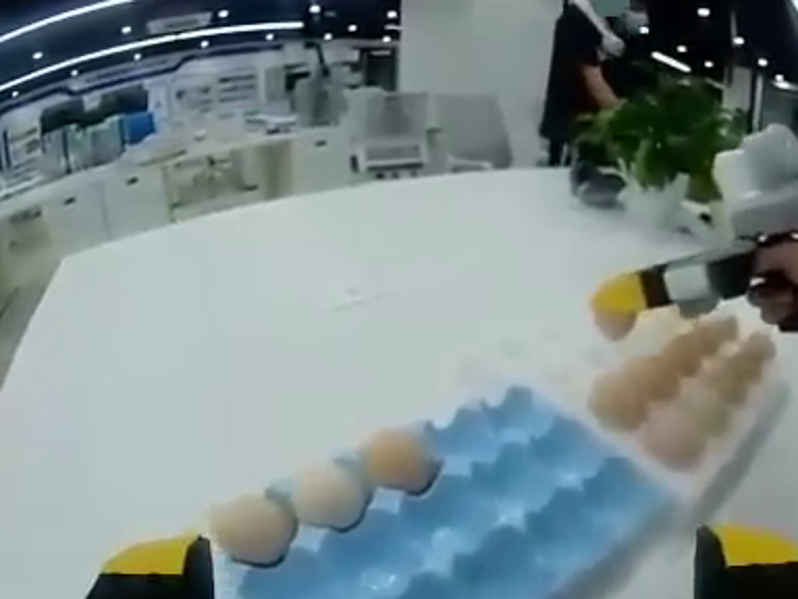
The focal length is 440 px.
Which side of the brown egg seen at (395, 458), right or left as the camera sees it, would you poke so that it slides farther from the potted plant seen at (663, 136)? right
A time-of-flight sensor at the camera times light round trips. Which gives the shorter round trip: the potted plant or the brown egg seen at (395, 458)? the brown egg
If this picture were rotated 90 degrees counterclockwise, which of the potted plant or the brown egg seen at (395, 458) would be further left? the potted plant
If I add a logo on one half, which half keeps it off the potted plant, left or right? left
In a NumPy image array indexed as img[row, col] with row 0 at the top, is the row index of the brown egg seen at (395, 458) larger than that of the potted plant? yes
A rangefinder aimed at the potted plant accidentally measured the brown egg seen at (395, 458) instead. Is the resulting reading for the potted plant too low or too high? too low
